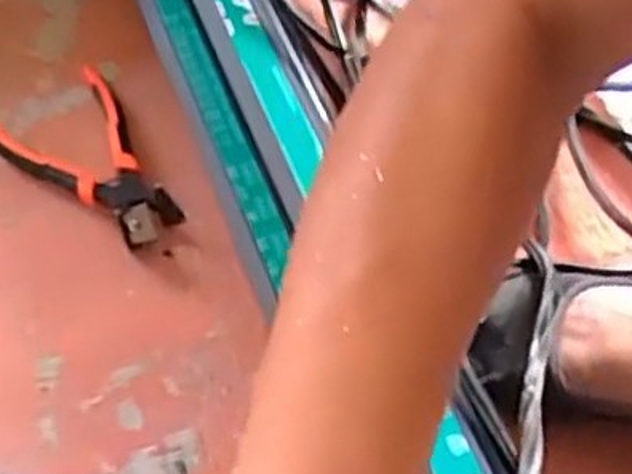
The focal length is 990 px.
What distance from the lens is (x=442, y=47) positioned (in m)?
0.309

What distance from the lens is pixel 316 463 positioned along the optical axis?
275 millimetres

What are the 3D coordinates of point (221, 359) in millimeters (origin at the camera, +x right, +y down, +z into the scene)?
(-60, 77, 634)

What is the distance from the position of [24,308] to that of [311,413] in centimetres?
41.4

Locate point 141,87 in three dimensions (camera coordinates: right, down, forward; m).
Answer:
(-0.134, -0.115, 0.750)

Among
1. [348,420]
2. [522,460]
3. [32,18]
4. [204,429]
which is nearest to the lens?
[348,420]

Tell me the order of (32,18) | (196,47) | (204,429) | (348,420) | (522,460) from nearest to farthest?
(348,420), (522,460), (204,429), (196,47), (32,18)

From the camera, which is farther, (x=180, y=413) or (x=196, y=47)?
(x=196, y=47)

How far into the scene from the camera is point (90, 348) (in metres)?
0.638

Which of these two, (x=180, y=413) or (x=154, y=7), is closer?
(x=180, y=413)

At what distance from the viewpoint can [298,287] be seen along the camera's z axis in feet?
1.007

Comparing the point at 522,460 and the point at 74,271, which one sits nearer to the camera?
the point at 522,460

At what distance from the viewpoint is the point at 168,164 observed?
0.713 m

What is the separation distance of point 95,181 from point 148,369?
0.141 m

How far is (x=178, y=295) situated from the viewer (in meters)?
0.661

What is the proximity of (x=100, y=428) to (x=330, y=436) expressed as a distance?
1.180 ft

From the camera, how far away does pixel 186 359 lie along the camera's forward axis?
0.635m

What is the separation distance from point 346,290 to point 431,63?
0.255 ft

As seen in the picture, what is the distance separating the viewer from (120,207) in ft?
2.173

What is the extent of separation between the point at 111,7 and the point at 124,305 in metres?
0.277

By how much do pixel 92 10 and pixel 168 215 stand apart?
225mm

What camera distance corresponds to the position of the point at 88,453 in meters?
0.598

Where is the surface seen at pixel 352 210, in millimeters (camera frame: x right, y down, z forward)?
(11, -8, 303)
